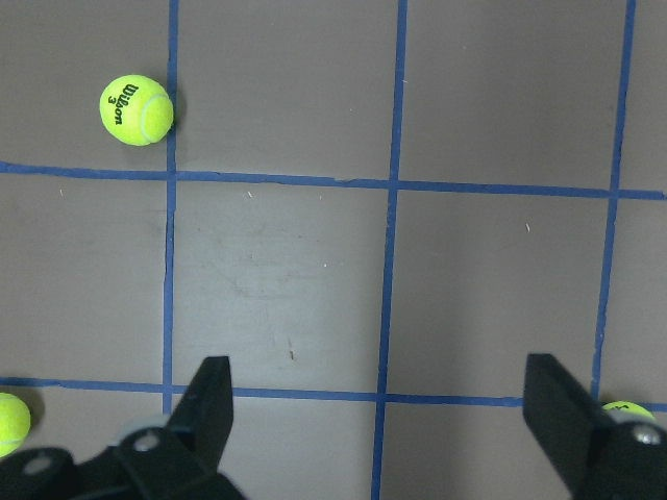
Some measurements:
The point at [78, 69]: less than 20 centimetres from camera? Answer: No.
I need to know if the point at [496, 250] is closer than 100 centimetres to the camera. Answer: Yes.
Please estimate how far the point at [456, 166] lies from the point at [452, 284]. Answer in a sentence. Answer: The real-world distance between the point at [456, 166] and the point at [452, 284] is approximately 12.9 centimetres.
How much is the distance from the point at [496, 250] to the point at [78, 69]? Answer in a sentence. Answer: distance from the point at [496, 250] to the point at [78, 69] is roughly 48.7 centimetres
